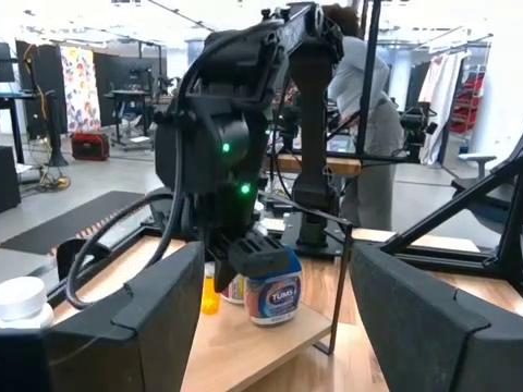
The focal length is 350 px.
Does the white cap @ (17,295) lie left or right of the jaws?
left
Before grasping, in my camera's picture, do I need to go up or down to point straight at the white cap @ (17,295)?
down
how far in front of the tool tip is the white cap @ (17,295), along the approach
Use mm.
174
